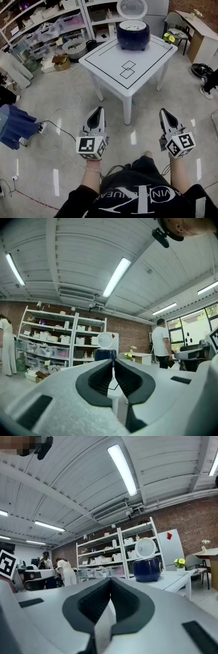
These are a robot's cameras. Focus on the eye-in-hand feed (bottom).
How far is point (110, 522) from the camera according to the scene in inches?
116.59

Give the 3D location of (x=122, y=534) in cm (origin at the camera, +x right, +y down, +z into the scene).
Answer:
(46.2, -34.3, 248.1)

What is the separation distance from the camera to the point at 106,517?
261.4cm

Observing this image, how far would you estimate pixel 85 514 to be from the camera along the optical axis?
2402 millimetres

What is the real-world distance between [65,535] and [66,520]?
5.497ft

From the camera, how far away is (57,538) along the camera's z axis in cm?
442.2

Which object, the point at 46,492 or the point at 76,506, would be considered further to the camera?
the point at 76,506

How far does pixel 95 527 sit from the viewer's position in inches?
137.84

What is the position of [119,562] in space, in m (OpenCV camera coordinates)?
(0.290, 0.492, 2.107)

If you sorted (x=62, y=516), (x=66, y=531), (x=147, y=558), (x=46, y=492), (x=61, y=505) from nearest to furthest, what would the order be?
(x=147, y=558) < (x=46, y=492) < (x=61, y=505) < (x=62, y=516) < (x=66, y=531)

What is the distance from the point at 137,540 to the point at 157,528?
96.9 cm

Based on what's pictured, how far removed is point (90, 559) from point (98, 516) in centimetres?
180.8

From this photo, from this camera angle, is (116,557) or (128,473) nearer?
(128,473)

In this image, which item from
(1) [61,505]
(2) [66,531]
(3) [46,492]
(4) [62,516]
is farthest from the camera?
(2) [66,531]

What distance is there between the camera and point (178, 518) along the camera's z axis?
190.8 centimetres

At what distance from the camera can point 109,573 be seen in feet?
7.146

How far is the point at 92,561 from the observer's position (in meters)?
2.708

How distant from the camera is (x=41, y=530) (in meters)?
3.036

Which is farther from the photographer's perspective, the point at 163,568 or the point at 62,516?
the point at 62,516

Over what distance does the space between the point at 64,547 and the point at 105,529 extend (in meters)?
3.251

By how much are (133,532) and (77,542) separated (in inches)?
120.00

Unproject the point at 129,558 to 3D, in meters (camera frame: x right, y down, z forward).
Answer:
(0.579, 0.399, 2.109)

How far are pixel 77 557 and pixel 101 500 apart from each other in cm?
234.3
